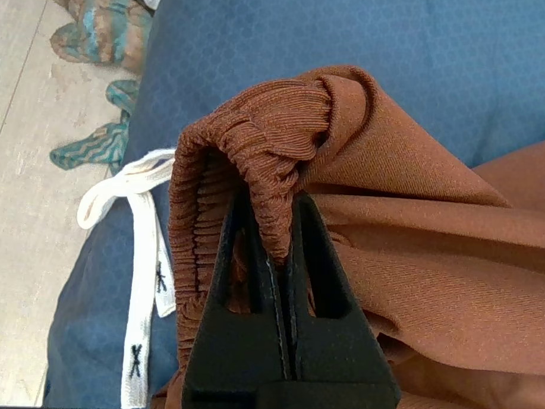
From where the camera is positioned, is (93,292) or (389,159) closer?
(389,159)

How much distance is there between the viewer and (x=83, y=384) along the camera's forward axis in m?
0.196

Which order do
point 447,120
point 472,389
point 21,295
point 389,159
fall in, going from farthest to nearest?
point 21,295, point 447,120, point 472,389, point 389,159

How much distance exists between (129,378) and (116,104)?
68.9 centimetres

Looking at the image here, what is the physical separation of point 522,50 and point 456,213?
157mm

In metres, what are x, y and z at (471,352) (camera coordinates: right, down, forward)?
(0.072, 0.054, 0.146)

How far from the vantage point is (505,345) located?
0.148 meters

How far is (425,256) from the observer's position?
5.87 inches

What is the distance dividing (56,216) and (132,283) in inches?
23.78

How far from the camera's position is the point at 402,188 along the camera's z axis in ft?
0.464

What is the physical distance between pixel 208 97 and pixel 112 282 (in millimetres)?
112

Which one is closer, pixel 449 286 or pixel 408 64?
pixel 449 286

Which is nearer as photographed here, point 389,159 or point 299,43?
point 389,159

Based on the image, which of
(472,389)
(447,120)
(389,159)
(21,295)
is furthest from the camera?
(21,295)

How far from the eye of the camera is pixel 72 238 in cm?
70.2

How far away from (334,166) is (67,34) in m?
0.798

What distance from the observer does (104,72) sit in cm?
74.9

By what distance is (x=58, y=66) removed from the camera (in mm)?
708

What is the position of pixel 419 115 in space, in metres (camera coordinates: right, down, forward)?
(0.078, -0.048, 0.214)

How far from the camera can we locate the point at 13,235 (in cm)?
65.7

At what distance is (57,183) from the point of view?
2.280ft

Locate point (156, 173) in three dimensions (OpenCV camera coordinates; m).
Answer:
(-0.059, -0.015, 0.188)

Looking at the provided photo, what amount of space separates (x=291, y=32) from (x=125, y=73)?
2.206 ft
